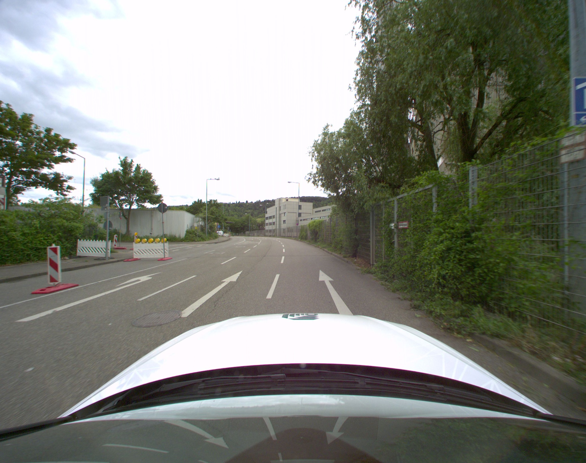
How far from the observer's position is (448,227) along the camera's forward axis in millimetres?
4190

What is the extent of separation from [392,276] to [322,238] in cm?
1512

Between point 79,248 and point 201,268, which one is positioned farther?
point 79,248

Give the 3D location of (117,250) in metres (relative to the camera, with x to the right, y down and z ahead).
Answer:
(-13.84, 1.54, 16.91)

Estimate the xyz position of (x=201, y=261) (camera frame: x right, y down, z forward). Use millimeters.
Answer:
(-5295, 1691, 12102)

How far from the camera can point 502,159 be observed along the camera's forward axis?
131 inches

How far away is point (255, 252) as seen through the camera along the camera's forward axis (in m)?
16.6

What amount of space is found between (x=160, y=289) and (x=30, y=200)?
13104 millimetres

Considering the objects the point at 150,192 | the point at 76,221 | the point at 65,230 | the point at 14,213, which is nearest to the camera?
the point at 14,213

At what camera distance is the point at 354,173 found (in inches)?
346

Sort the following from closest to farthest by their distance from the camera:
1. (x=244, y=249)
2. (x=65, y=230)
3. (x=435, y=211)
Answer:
(x=435, y=211) → (x=65, y=230) → (x=244, y=249)

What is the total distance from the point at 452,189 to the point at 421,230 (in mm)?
1193

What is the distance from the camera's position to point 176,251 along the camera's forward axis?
1905cm

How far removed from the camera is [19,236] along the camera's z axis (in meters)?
10.3

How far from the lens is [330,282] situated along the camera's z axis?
652 centimetres

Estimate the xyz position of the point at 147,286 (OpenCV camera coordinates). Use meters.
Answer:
(-4.28, 1.60, 6.29)

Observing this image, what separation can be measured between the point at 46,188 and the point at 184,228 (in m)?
18.5

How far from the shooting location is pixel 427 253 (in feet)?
14.6

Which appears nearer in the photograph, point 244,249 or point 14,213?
point 14,213

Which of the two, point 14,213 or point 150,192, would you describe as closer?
point 14,213

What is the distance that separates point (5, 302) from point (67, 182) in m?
14.0

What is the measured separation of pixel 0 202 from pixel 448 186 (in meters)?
20.0

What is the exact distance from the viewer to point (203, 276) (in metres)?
7.64
